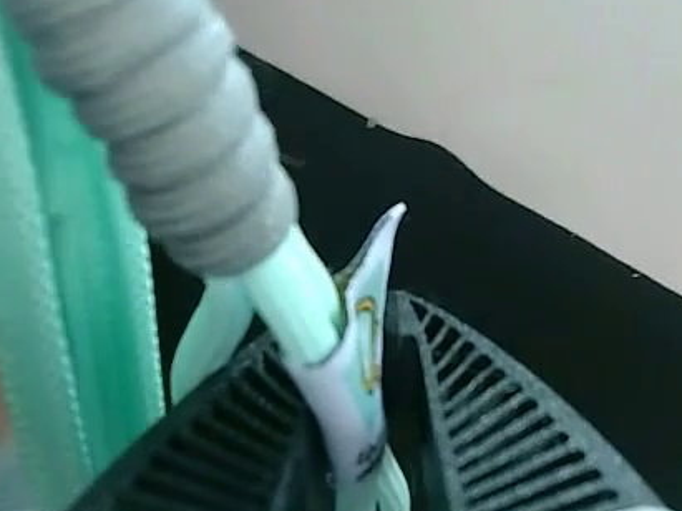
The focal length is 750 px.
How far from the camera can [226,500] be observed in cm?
9.3

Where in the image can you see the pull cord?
(311,304)

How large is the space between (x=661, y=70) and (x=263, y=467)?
0.270 m

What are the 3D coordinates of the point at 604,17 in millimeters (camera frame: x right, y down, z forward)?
(112, -101, 306)

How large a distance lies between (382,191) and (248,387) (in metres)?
0.300

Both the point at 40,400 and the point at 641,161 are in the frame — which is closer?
the point at 40,400

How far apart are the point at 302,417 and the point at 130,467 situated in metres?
0.022

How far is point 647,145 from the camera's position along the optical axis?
320 mm

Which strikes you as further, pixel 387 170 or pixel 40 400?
pixel 387 170

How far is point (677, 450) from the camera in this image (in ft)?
1.067

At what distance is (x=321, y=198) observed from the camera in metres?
0.404

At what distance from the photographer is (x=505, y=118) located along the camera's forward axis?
36.3 centimetres

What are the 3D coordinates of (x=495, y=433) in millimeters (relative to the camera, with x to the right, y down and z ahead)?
(20, 23, 97)

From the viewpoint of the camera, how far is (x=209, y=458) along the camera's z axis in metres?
0.097

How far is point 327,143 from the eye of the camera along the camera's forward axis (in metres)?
0.420

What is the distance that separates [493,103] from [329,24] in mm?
107

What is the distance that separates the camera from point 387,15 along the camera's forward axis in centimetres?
38.1

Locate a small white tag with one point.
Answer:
(365, 377)

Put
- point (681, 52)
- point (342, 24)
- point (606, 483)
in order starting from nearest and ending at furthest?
point (606, 483)
point (681, 52)
point (342, 24)
